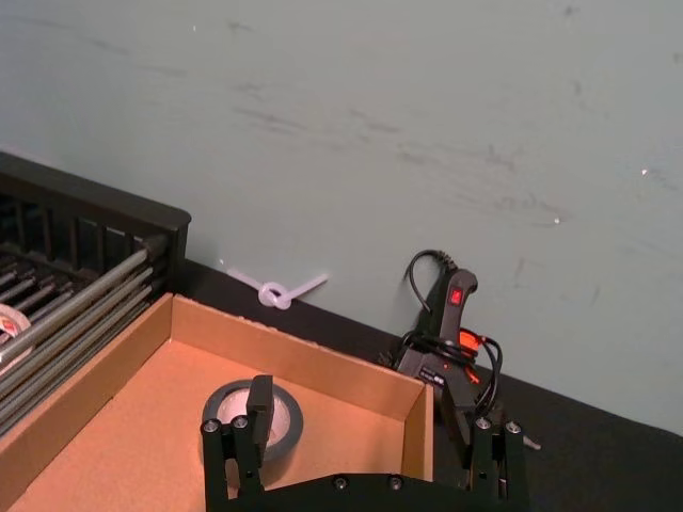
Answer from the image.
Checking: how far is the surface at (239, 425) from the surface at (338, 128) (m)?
About 0.242 metres
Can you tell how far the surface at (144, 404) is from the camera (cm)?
About 26.6 centimetres
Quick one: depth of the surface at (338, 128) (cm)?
About 32.7 centimetres
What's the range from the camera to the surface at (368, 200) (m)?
About 0.345 metres
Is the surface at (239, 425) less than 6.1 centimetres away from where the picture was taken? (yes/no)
No
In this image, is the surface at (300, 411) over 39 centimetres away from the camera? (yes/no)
No
